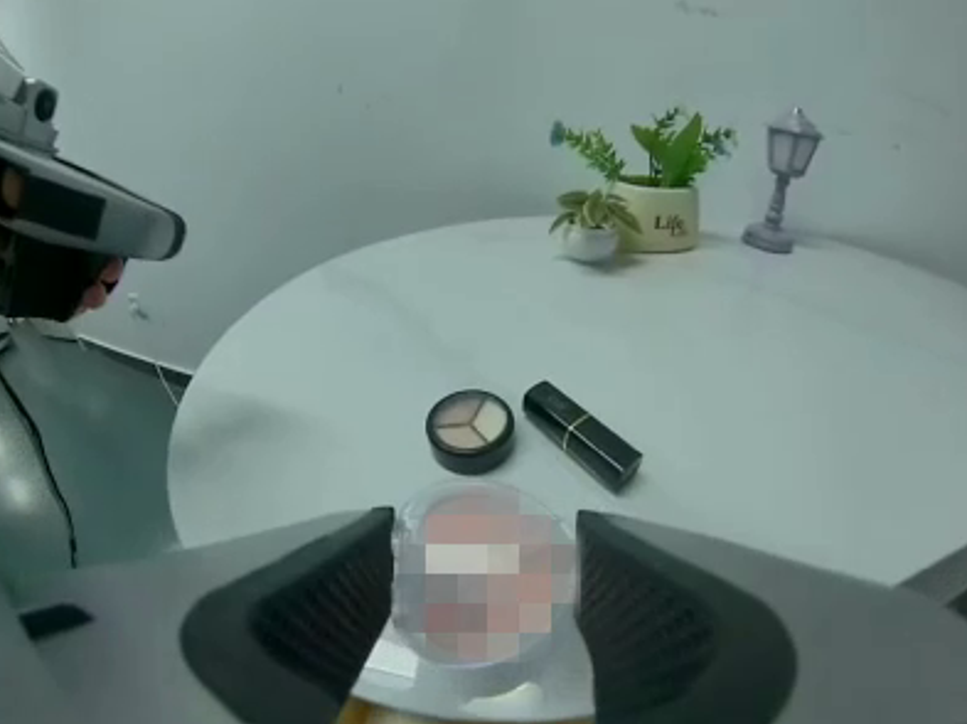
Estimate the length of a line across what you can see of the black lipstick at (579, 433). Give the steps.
Real span: about 7.5 cm
Edges: (527, 390), (633, 478)
Apparent span = sqrt((633 - 527)^2 + (478 - 390)^2) = 138 px
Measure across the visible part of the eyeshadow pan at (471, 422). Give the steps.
Real span: about 4.7 cm
Edges: (426, 432), (513, 432)
Apparent span = 513 - 426 = 87 px
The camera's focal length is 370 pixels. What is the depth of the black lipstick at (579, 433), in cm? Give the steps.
Distance from the camera = focal length * real span / apparent span = 370 * 7.5 / 138 = 20.1 cm
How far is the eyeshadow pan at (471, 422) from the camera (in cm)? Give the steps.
Distance from the camera = focal length * real span / apparent span = 370 * 4.7 / 87 = 20.0 cm
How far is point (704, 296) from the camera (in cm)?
34.6
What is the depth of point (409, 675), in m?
0.115
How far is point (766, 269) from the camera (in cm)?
39.9
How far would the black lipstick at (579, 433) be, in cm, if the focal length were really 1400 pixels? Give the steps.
Distance from the camera = focal length * real span / apparent span = 1400 * 7.5 / 138 = 76.1 cm
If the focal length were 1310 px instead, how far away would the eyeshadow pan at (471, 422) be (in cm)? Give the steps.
Distance from the camera = focal length * real span / apparent span = 1310 * 4.7 / 87 = 70.8 cm
